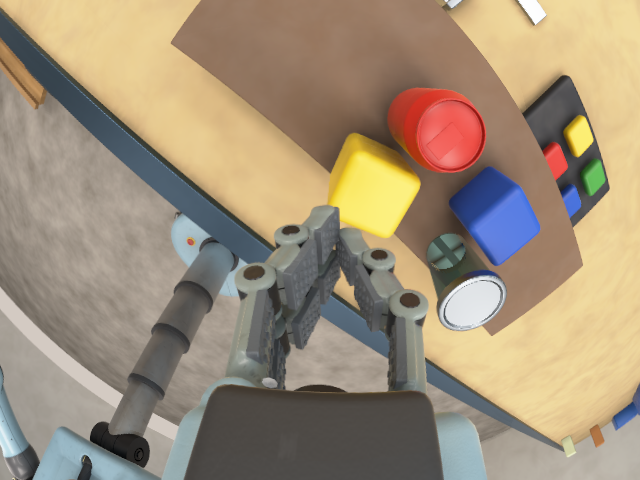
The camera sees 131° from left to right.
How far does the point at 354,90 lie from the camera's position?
23.1cm

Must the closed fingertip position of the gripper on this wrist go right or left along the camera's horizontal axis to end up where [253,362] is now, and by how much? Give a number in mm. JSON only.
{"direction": "left", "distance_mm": 27}

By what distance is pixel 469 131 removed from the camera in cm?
15.6

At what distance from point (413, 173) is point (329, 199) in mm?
64

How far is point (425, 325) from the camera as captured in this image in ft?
1.69

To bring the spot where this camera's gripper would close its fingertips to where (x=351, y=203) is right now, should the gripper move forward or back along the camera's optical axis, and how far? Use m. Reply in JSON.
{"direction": "forward", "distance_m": 0.050}

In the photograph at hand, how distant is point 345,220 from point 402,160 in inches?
2.82

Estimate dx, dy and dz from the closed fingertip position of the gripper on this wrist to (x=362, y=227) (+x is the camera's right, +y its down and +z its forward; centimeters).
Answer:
(2.2, -1.4, 6.0)

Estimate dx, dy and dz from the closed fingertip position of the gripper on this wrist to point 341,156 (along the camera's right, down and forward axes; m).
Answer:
(0.009, -0.076, 0.086)

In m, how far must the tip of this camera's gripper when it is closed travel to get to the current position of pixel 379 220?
0.07

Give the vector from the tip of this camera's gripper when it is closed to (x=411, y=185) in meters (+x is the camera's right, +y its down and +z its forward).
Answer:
(0.054, -0.043, 0.040)

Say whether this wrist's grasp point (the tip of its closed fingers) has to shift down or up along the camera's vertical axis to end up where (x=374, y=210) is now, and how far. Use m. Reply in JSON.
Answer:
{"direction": "up", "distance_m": 0.026}

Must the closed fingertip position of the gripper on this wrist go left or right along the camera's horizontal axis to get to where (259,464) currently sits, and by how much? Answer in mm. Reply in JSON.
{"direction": "left", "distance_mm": 16}

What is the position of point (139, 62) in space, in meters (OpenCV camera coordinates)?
(-0.263, -0.258, 0.292)

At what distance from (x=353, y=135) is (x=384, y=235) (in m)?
0.09

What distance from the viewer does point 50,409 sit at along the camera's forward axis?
8.634ft

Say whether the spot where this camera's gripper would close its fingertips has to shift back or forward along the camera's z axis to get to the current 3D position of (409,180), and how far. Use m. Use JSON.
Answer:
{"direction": "forward", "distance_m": 0.039}

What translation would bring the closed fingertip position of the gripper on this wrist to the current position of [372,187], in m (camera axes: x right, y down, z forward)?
(0.027, -0.041, 0.042)

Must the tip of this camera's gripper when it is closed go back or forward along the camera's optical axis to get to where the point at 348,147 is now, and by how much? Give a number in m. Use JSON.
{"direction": "forward", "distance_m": 0.063}

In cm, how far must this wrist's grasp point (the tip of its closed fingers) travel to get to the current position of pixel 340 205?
5.9
